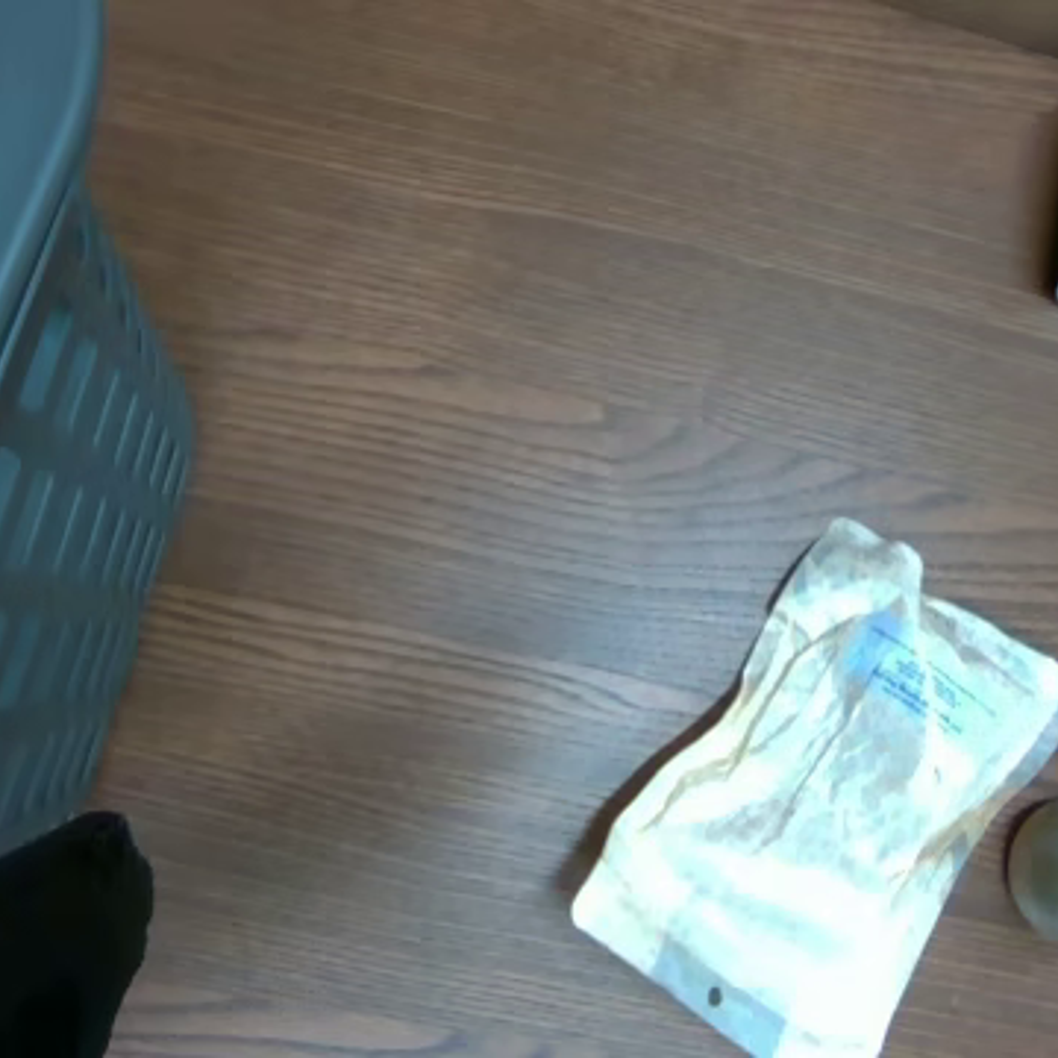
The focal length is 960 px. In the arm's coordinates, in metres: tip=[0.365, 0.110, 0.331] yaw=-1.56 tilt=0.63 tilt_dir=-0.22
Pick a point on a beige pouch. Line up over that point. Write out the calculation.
Beige pouch: pixel (794, 839)
Where the gripper would land: (480, 726)
Offset right in the image ≈ 0.135 m
Offset up in the image ≈ -0.047 m
Image right, in the arm's axes = (cos(yaw), sin(yaw)) = (cos(-1.56), sin(-1.56)) = (0.011, -1.000)
Image up, in the arm's axes = (-sin(yaw), cos(yaw)) = (1.000, 0.011)
Move = offset right × image right + offset up × image up = 0.135 × (0.011, -1.000) + (-0.047) × (1.000, 0.011) = (-0.046, -0.136) m
New position = tip + move = (0.365, 0.110) + (-0.046, -0.136) = (0.319, -0.026) m
Length of the move = √((-0.046)² + (-0.136)²) = 0.144 m
Lined up already (within 0.02 m)? 0.144 ≥ 0.02, so no
